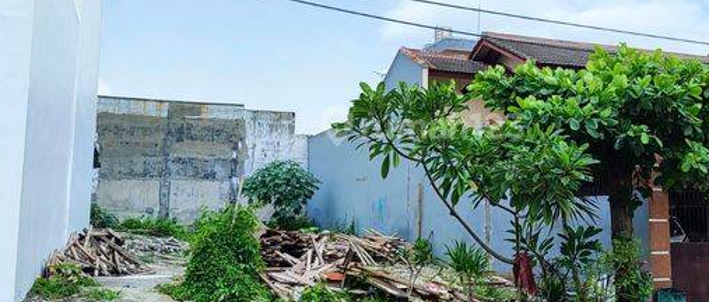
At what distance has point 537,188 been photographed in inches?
287

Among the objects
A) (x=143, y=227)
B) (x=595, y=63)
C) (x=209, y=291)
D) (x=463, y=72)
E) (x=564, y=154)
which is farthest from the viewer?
(x=143, y=227)

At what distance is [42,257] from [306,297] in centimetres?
374

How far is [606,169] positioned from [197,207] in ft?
54.0

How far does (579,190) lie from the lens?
8.85 metres

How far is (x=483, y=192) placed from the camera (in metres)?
7.99

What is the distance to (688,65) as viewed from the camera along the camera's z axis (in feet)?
26.0

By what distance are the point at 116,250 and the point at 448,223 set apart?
622cm

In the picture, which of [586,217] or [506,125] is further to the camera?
[586,217]

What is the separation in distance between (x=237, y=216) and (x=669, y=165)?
615 centimetres

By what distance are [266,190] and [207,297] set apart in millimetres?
11370

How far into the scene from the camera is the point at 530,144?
295 inches

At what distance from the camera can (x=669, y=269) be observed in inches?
382

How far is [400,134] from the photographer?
8.52 metres

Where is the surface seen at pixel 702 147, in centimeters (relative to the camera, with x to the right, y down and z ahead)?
(401, -3, 774)

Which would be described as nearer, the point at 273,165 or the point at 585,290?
the point at 585,290

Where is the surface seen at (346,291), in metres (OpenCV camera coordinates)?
(-0.11, 2.06, 10.41)

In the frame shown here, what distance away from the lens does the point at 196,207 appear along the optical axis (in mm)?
22745

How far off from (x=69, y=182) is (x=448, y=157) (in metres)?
7.50

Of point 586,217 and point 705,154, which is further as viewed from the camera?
point 586,217

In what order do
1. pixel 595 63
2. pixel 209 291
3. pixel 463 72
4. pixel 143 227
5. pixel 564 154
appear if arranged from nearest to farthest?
pixel 564 154, pixel 595 63, pixel 209 291, pixel 463 72, pixel 143 227

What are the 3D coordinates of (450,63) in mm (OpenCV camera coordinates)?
(2366, -2143, 16956)

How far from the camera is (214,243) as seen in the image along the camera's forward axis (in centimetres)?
1040
